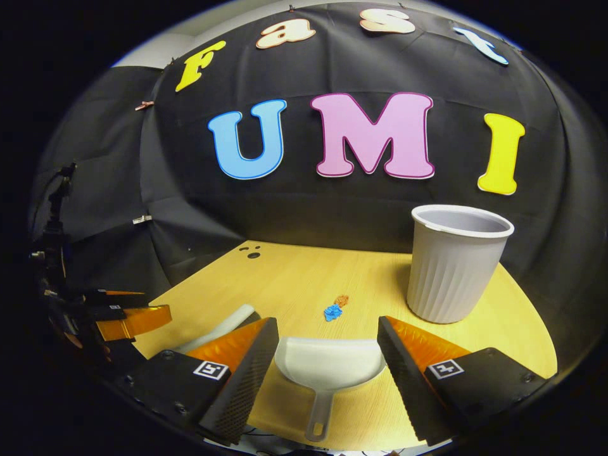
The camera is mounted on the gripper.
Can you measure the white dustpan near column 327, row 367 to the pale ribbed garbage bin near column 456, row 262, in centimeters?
30.7
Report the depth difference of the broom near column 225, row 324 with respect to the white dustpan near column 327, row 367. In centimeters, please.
7.4
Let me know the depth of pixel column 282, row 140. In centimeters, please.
63.0
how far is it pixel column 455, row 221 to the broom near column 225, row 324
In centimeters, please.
60.5
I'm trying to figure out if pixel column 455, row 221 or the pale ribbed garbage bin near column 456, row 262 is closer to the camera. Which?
pale ribbed garbage bin near column 456, row 262
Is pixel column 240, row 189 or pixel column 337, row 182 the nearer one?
pixel column 337, row 182
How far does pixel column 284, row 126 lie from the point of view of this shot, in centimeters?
60.8
